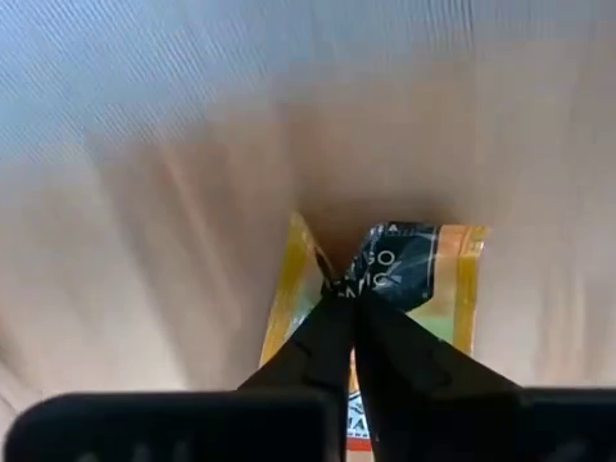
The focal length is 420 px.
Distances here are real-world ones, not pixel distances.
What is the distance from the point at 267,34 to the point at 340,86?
0.018m

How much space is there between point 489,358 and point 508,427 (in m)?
0.091

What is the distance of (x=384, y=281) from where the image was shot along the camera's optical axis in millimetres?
102

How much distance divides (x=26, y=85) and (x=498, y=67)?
99 millimetres

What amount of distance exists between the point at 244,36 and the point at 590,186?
85mm

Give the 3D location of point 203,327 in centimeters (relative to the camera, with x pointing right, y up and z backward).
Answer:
(-2.9, -2.7, -11.6)

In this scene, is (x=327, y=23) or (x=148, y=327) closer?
(x=327, y=23)

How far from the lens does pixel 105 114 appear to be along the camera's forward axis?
9.1 cm

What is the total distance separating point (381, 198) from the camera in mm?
98

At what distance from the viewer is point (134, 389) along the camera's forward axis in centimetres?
12.7

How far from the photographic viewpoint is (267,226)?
10.2 cm

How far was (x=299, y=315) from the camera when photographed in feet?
0.356

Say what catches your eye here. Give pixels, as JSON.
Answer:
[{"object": "black label", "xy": [393, 302]}]

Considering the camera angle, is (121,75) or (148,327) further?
(148,327)

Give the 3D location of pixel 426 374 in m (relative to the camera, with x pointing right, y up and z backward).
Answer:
(0.018, -0.021, -0.062)

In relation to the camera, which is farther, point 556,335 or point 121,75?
point 556,335

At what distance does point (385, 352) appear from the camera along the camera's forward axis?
2.81 inches

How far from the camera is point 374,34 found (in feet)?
0.271
